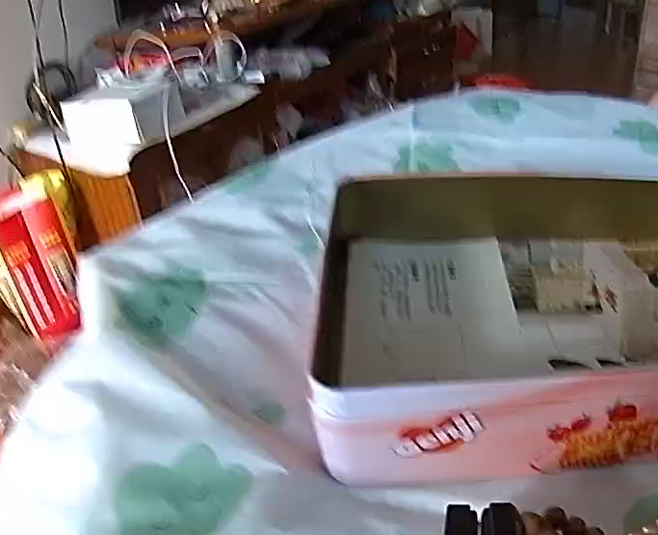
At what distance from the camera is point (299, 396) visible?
239 millimetres

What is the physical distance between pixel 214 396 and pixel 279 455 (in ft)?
0.136

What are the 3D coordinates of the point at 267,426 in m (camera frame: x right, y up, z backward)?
(-0.025, -0.060, -0.223)

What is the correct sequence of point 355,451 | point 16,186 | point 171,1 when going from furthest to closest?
point 171,1, point 16,186, point 355,451

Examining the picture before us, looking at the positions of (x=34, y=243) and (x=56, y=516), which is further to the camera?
(x=34, y=243)

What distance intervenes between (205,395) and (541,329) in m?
0.152

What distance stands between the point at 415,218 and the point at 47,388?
206 mm

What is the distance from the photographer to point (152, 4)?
53.95 inches

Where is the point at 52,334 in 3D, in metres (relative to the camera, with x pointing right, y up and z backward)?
(-0.637, -0.122, -1.243)

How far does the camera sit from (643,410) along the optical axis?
6.88 inches

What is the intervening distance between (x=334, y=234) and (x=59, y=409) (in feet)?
0.487

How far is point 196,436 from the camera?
0.214 m

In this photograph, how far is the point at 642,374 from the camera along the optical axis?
167 millimetres

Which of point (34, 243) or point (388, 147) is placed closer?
point (388, 147)

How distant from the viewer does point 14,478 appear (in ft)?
0.743

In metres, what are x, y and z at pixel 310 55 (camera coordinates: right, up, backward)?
(-0.069, 0.558, -1.500)

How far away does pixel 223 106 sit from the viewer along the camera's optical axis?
118.2cm

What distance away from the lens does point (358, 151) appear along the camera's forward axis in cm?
41.8

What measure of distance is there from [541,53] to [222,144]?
2471 millimetres

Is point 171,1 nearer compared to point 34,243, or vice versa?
point 34,243

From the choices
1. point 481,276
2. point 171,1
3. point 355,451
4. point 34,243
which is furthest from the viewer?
point 171,1

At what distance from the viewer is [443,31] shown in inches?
77.64

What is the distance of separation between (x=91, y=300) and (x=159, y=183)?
35.58 inches
